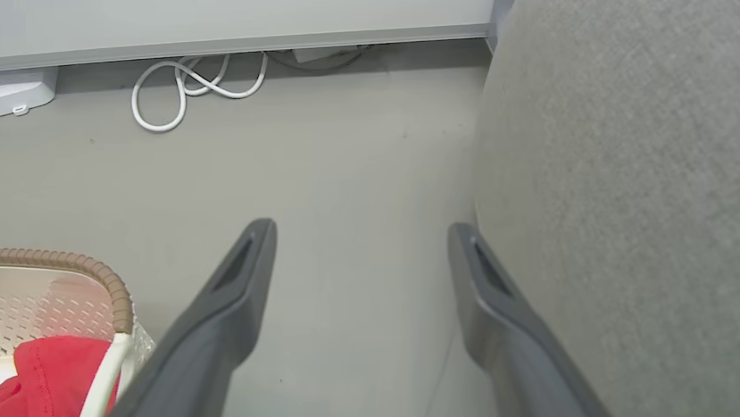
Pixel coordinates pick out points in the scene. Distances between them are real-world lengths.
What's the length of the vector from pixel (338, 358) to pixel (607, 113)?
It's about 31.8 centimeters.
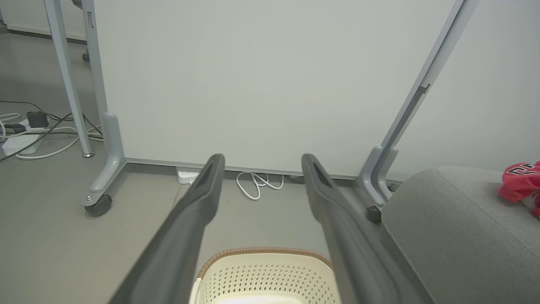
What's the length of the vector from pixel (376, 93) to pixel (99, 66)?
It's about 84.4 centimeters.
